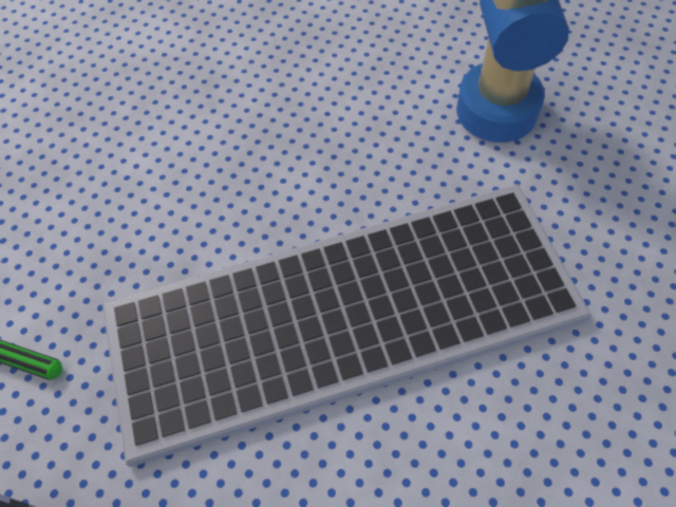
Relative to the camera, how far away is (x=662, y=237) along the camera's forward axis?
1.761 feet

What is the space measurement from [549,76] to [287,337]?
37.0 centimetres

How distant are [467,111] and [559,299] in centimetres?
19.1

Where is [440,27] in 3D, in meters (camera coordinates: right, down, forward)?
(0.107, -0.234, 0.668)

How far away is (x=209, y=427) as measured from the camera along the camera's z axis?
17.97 inches

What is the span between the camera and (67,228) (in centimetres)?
56.0

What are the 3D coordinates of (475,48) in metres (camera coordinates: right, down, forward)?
(0.140, -0.208, 0.652)

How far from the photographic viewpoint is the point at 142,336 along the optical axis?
49.3 cm

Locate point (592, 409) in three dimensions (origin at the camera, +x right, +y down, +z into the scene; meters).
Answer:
(0.185, 0.113, 0.468)

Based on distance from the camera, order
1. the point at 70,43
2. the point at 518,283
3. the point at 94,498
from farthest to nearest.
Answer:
the point at 70,43, the point at 518,283, the point at 94,498

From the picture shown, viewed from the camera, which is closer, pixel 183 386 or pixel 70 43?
pixel 183 386

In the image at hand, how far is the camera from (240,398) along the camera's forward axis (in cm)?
46.3

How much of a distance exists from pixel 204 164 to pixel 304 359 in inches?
8.60

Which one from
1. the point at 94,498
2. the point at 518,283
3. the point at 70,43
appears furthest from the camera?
the point at 70,43

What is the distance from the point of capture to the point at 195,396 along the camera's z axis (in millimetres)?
465

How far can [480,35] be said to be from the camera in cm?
66.1

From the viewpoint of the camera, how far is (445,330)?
19.05 inches

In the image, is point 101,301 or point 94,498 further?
point 101,301

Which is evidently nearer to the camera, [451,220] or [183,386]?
[183,386]

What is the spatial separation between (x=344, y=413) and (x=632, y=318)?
0.773ft

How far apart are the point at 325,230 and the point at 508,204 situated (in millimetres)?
155

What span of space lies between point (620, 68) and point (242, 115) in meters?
0.37

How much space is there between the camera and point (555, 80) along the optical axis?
62.7 centimetres
